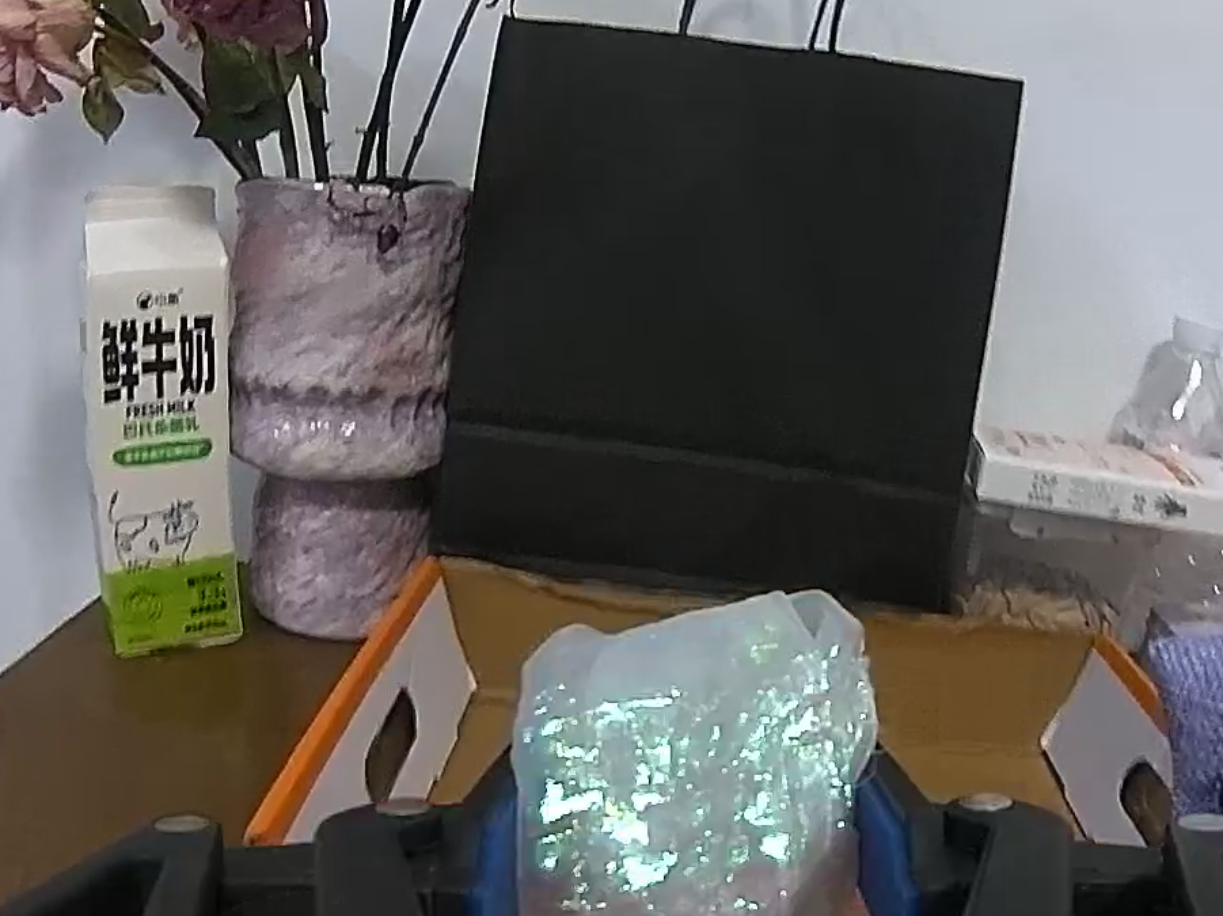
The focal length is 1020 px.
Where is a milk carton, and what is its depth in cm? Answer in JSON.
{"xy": [155, 259], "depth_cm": 42.5}
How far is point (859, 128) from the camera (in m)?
0.441
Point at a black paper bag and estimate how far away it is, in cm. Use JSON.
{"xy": [728, 272], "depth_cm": 46.5}
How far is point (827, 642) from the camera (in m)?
0.142
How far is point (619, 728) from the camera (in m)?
0.129
